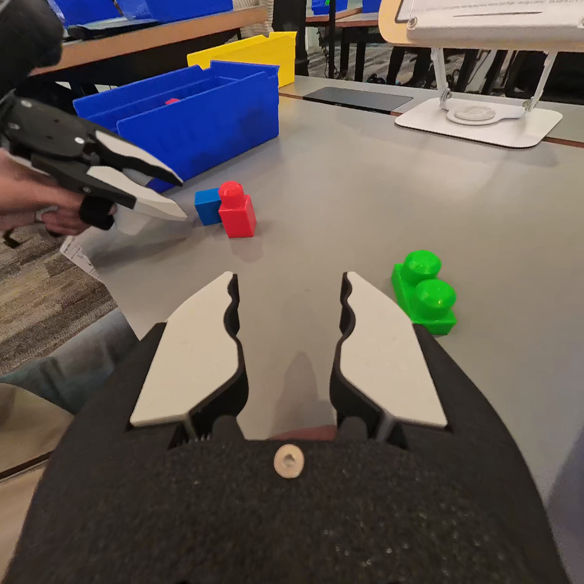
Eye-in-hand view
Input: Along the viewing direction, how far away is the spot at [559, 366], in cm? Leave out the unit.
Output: 17.1
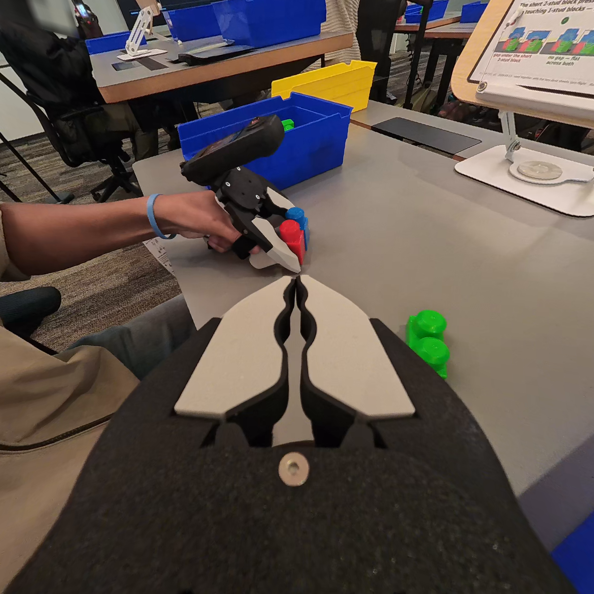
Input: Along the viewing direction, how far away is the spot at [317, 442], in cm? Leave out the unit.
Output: 21.5
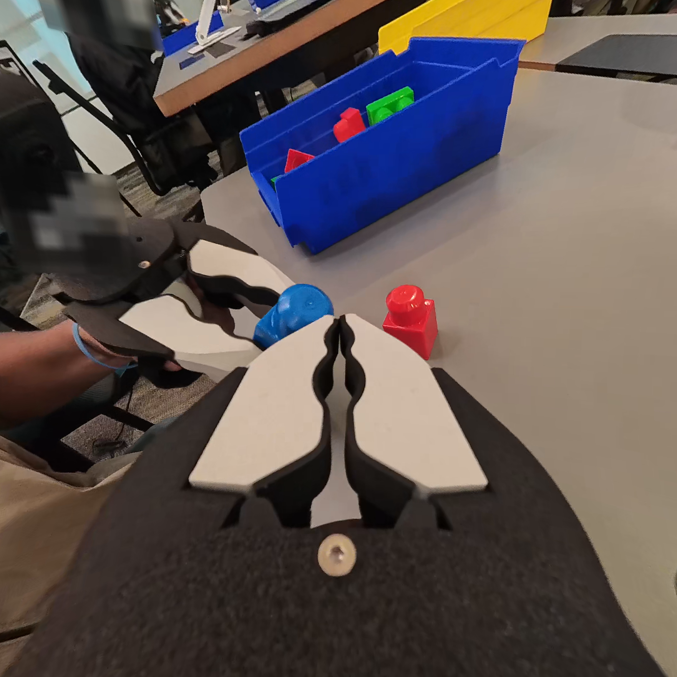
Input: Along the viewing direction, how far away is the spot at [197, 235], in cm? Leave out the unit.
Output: 20.5
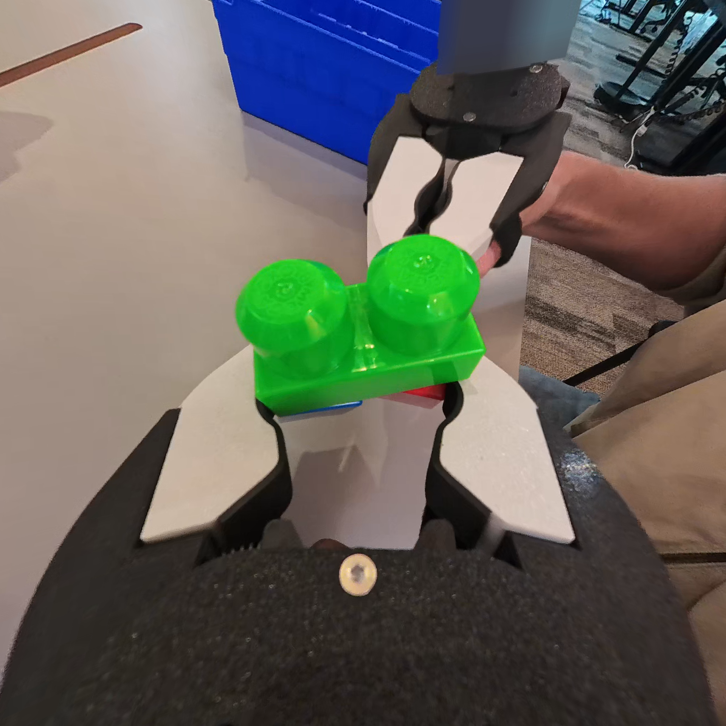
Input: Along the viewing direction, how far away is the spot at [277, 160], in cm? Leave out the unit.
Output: 33.9
